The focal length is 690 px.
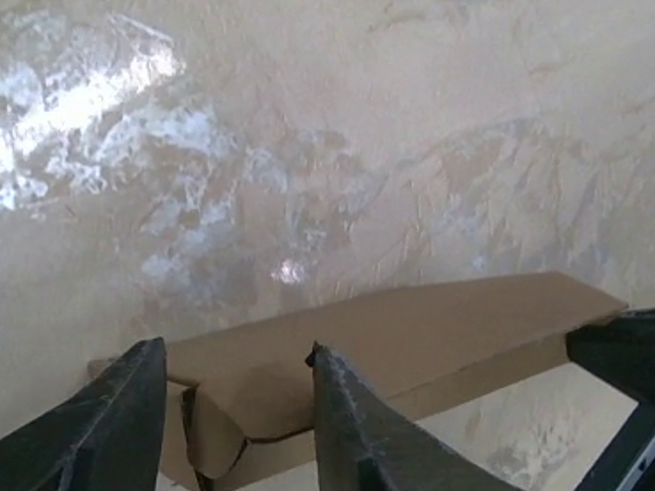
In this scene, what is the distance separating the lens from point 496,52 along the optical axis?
1.091 ft

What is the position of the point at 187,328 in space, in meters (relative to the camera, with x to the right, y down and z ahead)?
(-0.049, 0.029, 0.240)

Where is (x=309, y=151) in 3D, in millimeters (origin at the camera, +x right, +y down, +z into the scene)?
(-7, -37, 272)

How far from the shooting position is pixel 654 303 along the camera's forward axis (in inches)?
15.18

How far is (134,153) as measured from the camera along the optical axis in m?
0.23

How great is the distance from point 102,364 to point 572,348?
0.486 ft

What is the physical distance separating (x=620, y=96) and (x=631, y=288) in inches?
4.04

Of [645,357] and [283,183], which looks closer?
[645,357]

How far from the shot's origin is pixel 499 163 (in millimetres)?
329

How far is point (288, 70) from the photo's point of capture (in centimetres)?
27.0

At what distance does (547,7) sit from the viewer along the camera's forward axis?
0.35 metres

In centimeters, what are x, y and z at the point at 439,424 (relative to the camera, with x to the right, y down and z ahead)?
(4.7, 7.6, 29.8)

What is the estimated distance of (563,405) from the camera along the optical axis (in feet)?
1.12

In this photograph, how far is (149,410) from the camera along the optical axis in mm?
122

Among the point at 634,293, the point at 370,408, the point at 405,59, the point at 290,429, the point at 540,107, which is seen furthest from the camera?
the point at 634,293

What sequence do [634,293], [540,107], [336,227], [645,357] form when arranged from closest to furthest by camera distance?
[645,357] → [336,227] → [540,107] → [634,293]

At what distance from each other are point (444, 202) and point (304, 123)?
0.250ft

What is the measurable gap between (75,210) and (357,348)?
0.10m

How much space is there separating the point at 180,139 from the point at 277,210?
4.6 cm

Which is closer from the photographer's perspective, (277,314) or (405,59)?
(277,314)

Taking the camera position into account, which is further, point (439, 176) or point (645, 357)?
point (439, 176)

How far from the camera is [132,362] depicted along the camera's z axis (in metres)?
0.12

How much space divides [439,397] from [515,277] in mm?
112
